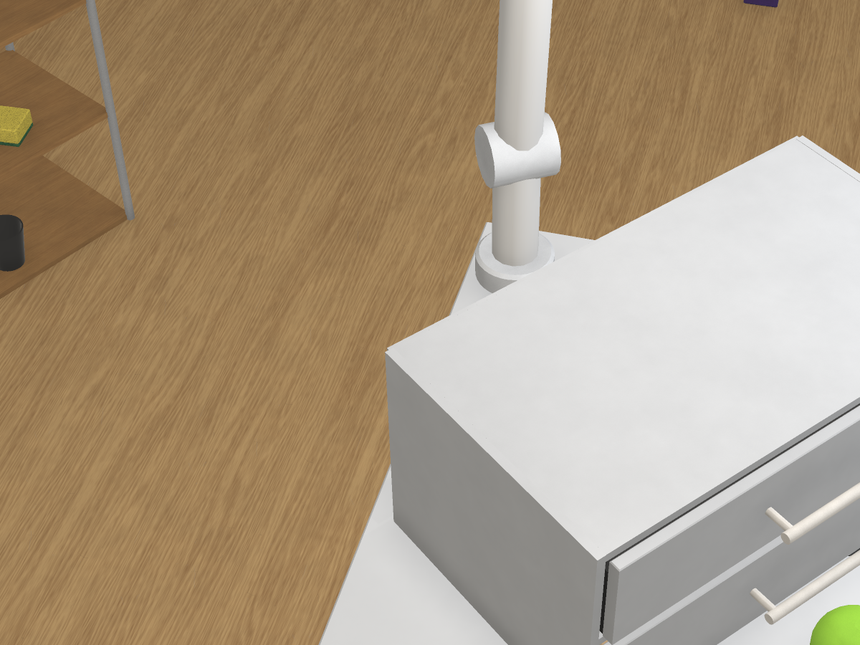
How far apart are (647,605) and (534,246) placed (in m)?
0.566

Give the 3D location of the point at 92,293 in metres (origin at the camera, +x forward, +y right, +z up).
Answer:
(2.993, -0.611, 0.053)

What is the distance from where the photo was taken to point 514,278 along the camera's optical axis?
1815mm

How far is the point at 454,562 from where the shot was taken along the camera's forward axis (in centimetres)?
152.7

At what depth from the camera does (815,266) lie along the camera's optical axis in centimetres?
152.2

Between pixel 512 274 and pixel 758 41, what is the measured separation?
6.235 ft

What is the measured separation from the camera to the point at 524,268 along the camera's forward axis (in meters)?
1.823

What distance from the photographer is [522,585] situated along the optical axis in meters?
1.422

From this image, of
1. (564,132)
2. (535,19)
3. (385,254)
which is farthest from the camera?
(564,132)

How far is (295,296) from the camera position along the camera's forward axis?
117.22 inches

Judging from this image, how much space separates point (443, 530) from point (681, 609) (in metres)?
0.238

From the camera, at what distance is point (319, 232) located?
3.104 meters

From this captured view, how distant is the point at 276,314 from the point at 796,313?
62.38 inches

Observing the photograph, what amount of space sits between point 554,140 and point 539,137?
18mm

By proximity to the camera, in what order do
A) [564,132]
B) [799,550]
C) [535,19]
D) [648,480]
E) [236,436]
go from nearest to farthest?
[648,480], [799,550], [535,19], [236,436], [564,132]

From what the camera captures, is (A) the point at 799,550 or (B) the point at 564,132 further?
(B) the point at 564,132

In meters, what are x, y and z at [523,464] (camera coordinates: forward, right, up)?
(1.355, 0.077, -0.116)

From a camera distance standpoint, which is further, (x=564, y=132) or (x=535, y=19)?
(x=564, y=132)

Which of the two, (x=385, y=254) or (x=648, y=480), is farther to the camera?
(x=385, y=254)

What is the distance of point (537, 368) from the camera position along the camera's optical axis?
56.45 inches

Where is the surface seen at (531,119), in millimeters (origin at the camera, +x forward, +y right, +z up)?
(1684, 103, 207)

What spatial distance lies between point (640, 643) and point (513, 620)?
13.2cm

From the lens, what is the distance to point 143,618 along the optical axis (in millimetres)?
2471
